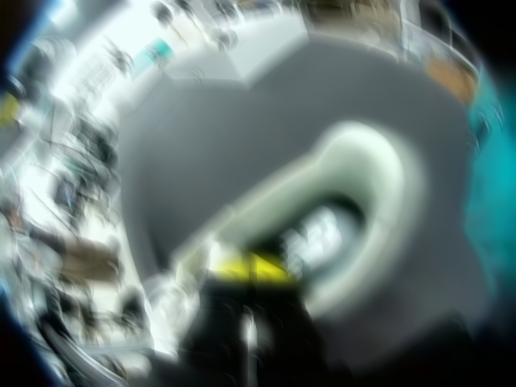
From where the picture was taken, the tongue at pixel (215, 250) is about 100 millimeters away.
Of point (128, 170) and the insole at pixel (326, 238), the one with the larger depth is point (128, 170).
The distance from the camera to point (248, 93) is 277 millimeters.
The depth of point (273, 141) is 215 millimeters.
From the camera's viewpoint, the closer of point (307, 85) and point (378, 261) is point (378, 261).
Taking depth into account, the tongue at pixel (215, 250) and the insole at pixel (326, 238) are 81 millimeters apart.
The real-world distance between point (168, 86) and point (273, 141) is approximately 590 millimeters.
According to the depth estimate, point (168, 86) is 513 millimeters from the camera.
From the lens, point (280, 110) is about 231 millimeters away.
